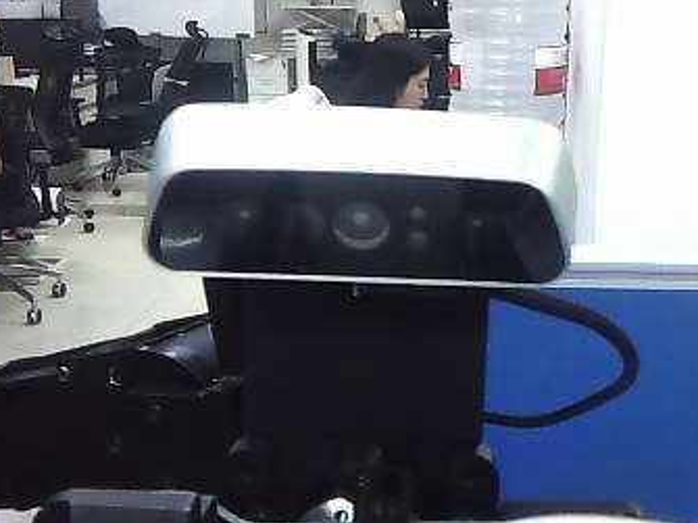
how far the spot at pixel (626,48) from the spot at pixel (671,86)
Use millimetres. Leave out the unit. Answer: 112
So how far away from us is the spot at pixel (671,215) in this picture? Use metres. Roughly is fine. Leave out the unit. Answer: 1.78
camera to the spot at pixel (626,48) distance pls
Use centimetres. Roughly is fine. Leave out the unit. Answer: 172
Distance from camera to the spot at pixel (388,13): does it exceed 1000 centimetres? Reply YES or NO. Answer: NO
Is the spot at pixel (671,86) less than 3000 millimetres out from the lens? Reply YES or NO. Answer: YES
